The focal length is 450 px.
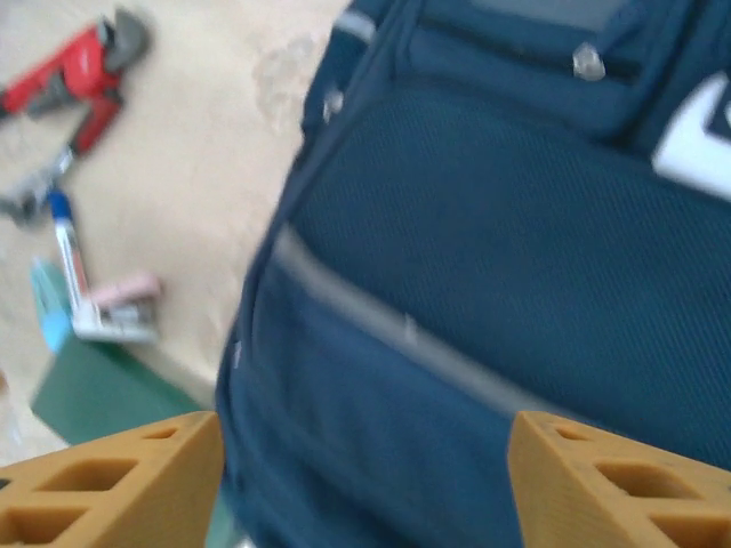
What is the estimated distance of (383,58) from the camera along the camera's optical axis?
26.3 centimetres

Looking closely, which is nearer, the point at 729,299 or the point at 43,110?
the point at 729,299

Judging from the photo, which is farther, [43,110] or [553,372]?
[43,110]

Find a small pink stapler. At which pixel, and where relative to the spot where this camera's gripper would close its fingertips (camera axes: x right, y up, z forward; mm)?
(120, 291), offset (-183, 18, 243)

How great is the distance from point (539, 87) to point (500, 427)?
0.16 meters

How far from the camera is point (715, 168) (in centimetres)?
18.9

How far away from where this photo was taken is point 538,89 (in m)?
0.22

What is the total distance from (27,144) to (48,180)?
7.2 cm

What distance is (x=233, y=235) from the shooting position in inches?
13.40

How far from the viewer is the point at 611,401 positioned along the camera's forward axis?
175 millimetres

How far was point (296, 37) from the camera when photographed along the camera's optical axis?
35.8cm

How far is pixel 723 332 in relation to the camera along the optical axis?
171 mm

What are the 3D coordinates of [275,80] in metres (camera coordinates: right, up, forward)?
(-0.069, 0.152, 0.356)

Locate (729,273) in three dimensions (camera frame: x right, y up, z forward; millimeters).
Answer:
(146, -1, 178)

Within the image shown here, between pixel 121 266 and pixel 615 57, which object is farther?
pixel 121 266

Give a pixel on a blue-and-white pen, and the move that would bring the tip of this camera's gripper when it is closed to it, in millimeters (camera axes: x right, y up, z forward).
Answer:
(70, 256), offset (-246, 46, 281)

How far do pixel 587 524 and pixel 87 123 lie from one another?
459mm

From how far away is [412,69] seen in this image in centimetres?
25.5

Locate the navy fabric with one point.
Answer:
(480, 264)

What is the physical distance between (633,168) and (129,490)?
0.717 ft
